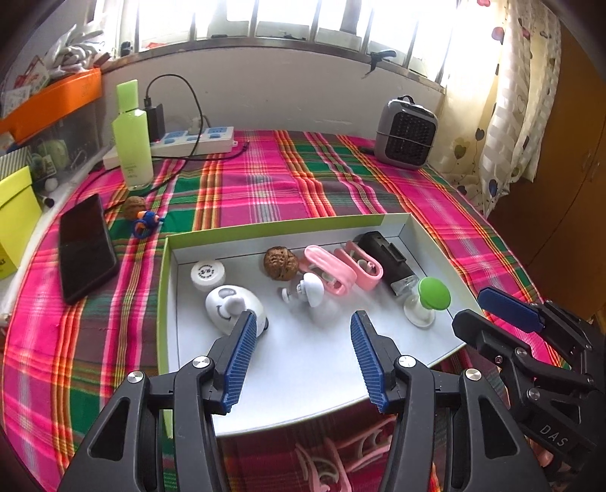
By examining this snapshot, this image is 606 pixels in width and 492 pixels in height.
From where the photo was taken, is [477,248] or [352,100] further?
[352,100]

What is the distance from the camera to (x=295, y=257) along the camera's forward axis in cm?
18.7

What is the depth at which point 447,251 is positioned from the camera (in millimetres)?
255

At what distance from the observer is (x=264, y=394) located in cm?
13.0

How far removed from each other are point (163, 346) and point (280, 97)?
55.3 centimetres

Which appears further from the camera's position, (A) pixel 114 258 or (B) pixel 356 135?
(B) pixel 356 135

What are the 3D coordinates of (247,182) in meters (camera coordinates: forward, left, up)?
(0.284, 0.072, 0.096)

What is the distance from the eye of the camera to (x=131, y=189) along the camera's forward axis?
251 mm

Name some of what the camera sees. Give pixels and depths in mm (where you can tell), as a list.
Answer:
- walnut (280, 262): 176 mm
- white knob (310, 287): 166 mm
- small blue toy (146, 221): 196 mm
- dark phone (85, 248)
- white round cap (207, 271): 165 mm

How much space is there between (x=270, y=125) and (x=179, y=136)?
9.72 inches

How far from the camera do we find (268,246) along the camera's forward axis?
0.20m

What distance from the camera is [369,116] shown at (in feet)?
1.76

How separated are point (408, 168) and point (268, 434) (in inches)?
18.61

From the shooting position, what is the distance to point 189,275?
18.1cm

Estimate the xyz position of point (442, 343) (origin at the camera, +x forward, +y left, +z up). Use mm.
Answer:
(168, -122, -76)

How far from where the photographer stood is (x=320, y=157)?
37.7cm

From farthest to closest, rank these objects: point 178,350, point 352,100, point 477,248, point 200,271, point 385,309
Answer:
point 352,100 > point 477,248 > point 385,309 > point 200,271 > point 178,350

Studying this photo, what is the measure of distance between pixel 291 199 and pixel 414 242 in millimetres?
150
